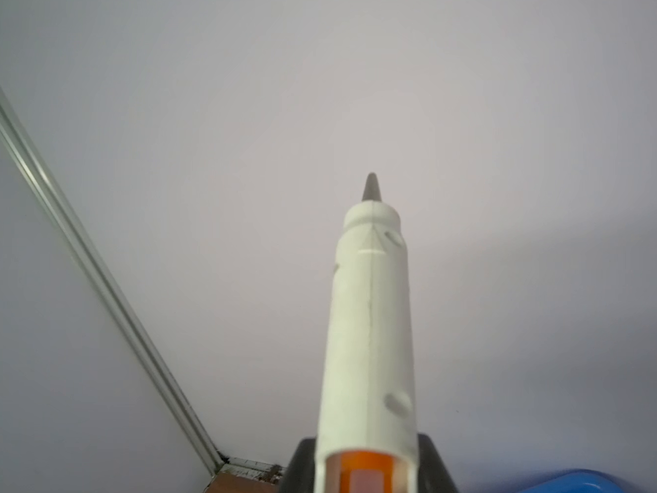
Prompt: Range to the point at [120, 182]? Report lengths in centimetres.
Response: roughly 55.1 cm

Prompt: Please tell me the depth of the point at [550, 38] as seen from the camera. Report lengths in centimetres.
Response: roughly 24.1 cm

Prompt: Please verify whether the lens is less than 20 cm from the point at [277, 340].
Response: no

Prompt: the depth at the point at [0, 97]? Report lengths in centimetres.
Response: roughly 58.3 cm

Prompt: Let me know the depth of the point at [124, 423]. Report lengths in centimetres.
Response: roughly 69.6 cm

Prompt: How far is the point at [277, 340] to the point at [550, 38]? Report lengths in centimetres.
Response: roughly 47.3 cm

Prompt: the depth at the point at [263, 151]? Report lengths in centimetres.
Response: roughly 39.9 cm

